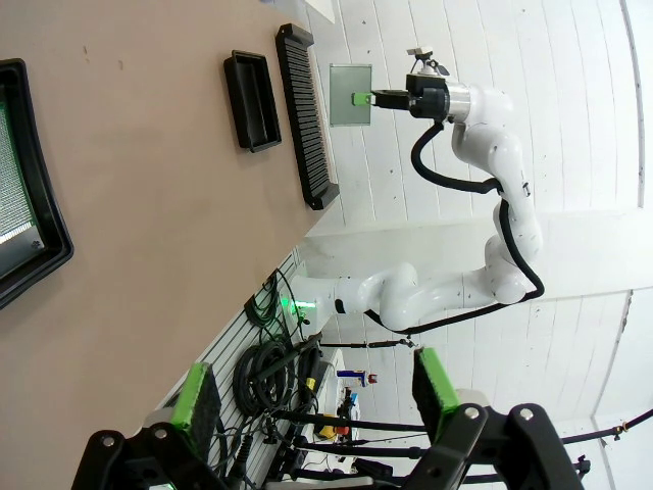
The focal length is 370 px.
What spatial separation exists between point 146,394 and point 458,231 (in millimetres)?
1909

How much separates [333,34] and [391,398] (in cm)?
252.4

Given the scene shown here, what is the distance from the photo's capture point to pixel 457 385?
7.975 ft

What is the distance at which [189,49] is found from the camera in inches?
19.20

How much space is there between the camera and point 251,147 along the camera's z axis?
2.083 feet

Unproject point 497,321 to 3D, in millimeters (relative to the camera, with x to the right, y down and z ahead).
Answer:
(1116, 459, 2186)

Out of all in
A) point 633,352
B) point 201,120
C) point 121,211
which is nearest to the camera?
point 121,211

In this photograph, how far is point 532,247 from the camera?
78.2 centimetres

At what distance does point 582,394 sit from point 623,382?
387 millimetres

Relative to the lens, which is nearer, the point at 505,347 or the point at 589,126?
the point at 589,126

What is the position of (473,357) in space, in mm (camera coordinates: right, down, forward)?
(1020, 738, 2320)

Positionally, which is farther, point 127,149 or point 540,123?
point 540,123

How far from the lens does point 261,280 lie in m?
0.699

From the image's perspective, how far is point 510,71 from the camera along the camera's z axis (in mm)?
1687

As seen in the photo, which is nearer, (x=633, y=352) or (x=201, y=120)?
(x=201, y=120)

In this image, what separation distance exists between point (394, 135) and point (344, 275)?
2.942 ft

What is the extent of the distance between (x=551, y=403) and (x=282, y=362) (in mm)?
2441

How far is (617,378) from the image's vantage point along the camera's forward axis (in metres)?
2.056

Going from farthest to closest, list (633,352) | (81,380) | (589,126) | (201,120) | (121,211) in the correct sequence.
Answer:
(633,352)
(589,126)
(201,120)
(121,211)
(81,380)

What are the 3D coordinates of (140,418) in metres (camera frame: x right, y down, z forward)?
(-0.219, 0.198, 0.367)

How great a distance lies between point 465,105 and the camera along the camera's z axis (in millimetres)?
650

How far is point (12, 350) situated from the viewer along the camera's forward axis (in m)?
0.227

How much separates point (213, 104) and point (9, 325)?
457 mm
